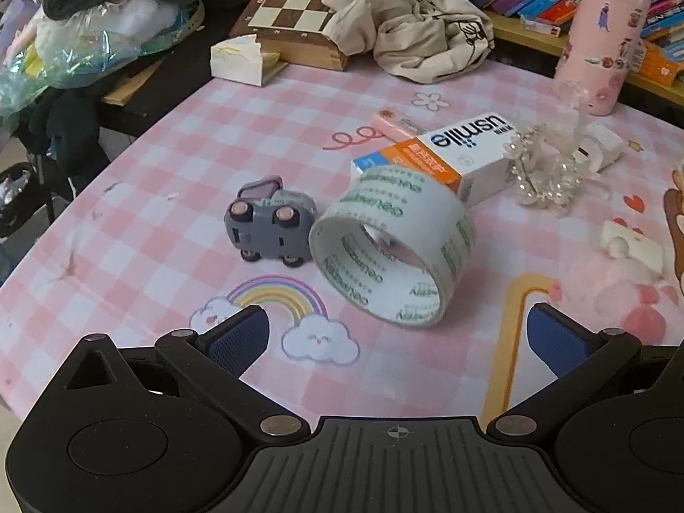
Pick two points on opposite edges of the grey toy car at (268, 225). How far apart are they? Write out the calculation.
Real size ≈ 5.5 cm
Endpoints: (265, 257), (274, 175)
Size in pixels = √((274 − 265)² + (257 − 175)²) = 82 px
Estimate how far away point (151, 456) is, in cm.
4.5
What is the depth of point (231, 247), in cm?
26.1
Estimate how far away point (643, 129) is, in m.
0.439
